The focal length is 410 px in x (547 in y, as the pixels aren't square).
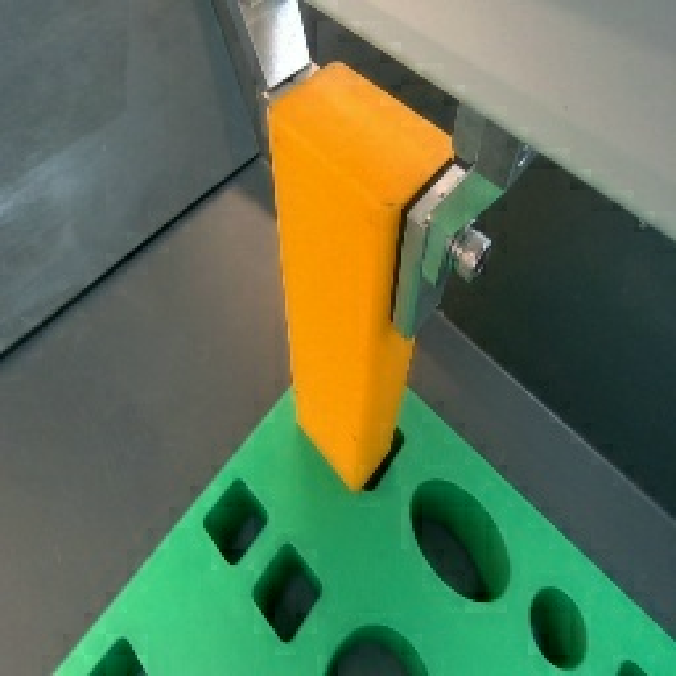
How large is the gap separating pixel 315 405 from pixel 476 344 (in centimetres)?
17.6

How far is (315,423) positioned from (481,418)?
0.14 meters

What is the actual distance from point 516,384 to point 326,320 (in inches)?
8.41

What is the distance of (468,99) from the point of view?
0.253ft

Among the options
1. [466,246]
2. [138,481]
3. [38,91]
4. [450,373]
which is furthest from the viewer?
[38,91]

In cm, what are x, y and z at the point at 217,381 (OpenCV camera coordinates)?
(-8.6, 2.5, 31.6)

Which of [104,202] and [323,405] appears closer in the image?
[323,405]

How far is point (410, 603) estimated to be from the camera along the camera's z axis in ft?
0.66

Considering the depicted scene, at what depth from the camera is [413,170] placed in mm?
111

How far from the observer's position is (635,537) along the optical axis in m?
0.26

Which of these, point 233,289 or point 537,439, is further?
point 233,289

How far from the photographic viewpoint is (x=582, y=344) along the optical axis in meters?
0.27

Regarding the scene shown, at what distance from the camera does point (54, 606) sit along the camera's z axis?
247 mm

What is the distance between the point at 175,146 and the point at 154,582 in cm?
30.7

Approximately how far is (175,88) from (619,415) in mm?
427

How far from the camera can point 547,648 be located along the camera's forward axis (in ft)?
0.73

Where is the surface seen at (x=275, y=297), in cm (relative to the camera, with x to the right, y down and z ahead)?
(-4.6, -2.6, 35.2)

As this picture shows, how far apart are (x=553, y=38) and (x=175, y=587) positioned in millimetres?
224

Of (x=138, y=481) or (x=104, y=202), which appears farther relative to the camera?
(x=104, y=202)

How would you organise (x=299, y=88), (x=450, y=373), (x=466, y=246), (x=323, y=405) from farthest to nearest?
1. (x=450, y=373)
2. (x=323, y=405)
3. (x=299, y=88)
4. (x=466, y=246)

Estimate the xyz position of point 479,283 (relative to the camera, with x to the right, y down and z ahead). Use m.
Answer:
(0.111, -0.030, 0.307)

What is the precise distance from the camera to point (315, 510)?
0.732 ft

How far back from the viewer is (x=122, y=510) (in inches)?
10.72
